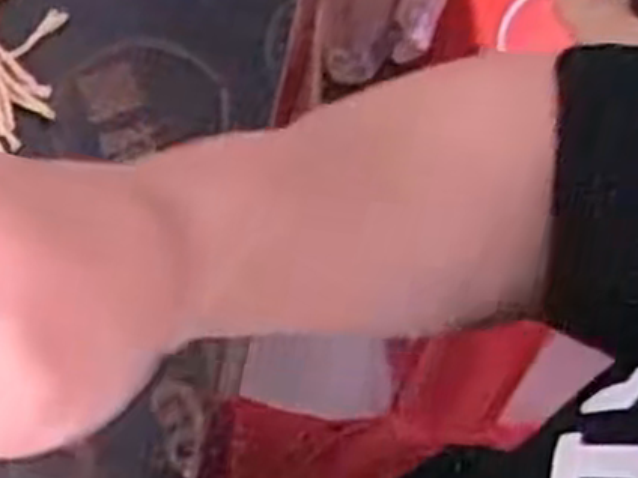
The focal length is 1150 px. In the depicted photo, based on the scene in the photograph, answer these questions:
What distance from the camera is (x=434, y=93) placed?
0.341m

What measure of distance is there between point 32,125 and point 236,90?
0.250 ft

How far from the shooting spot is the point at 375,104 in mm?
335

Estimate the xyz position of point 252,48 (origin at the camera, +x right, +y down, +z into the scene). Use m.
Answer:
(-0.025, -0.071, 0.438)

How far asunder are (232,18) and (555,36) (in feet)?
1.568

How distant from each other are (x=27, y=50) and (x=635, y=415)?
0.259 meters

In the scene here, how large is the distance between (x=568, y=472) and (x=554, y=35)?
2.042 ft

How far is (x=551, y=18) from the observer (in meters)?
0.863

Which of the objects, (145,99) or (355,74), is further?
(355,74)

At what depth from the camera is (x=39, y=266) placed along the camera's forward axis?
0.194 metres

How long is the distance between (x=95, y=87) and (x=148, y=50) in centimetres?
2.5

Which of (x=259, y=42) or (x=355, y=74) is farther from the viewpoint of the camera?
(x=355, y=74)

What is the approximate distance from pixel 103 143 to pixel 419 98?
0.138 metres

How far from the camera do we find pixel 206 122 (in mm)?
430

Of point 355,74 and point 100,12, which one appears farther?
point 355,74

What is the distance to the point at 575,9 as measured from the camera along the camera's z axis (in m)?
0.864

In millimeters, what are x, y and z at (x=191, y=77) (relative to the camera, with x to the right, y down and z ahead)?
(-47, -60, 432)

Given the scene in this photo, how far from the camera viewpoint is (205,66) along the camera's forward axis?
0.434m

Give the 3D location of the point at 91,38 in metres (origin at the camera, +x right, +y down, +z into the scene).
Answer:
(-0.085, -0.075, 0.433)

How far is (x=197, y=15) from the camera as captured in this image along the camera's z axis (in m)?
0.440

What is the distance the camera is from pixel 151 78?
430 mm
